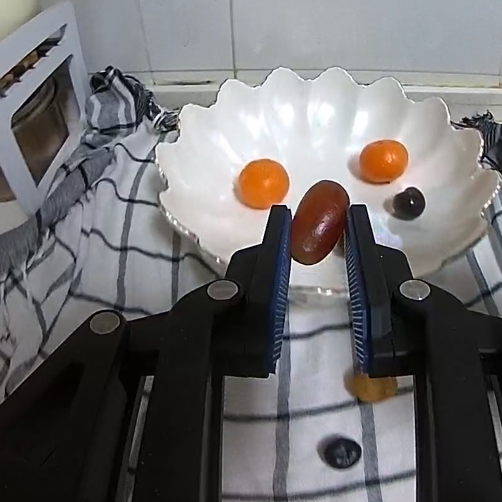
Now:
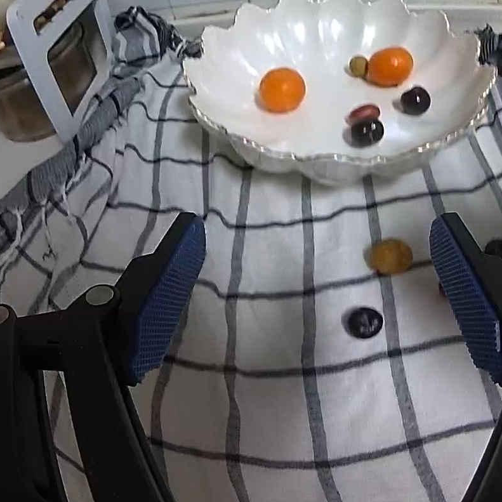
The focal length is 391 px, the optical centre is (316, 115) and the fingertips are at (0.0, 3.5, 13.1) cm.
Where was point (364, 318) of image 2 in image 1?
[341, 450]
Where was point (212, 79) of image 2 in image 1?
[187, 164]
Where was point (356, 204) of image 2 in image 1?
[338, 322]
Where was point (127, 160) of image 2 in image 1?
[92, 245]
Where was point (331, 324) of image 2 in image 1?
[306, 452]
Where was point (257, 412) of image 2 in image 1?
out of view
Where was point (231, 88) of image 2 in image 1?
[209, 175]
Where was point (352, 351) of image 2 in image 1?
[327, 479]
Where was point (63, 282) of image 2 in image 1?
[21, 374]
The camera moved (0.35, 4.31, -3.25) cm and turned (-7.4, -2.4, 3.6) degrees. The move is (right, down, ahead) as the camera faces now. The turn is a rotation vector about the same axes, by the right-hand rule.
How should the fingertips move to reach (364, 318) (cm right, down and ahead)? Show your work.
Match in image 1: (341, 450)
Lens distortion: too large to triangulate
Estimated depth: about 21.7 cm
Right of the camera: about 2.9 cm
Down from the camera: about 12.5 cm
From the fingertips = (right, down, depth) - fingertips = (2.9, 12.5, 21.7) - (0.0, 3.5, 13.1) = (2.9, 9.0, 8.6) cm
If I closed now, would that point be between the fingertips? no
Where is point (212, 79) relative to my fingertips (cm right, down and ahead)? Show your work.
Match in image 1: (187, 164)
Lens distortion: too large to triangulate
Estimated depth: about 36.2 cm
Right of the camera: about -10.0 cm
Down from the camera: about -3.5 cm
From the fingertips = (right, down, depth) - fingertips = (-10.0, -3.5, 36.2) - (0.0, 3.5, 13.1) = (-10.0, -7.0, 23.1) cm
If I closed now, would that point be between the fingertips? no
